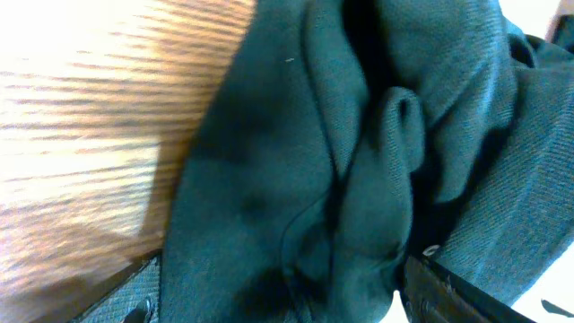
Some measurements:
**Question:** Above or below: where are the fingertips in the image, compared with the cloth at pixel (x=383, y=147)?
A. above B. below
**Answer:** B. below

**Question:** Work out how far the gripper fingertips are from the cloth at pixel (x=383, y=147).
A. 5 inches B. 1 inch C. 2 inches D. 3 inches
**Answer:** C. 2 inches

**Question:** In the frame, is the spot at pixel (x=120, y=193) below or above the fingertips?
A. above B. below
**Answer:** A. above

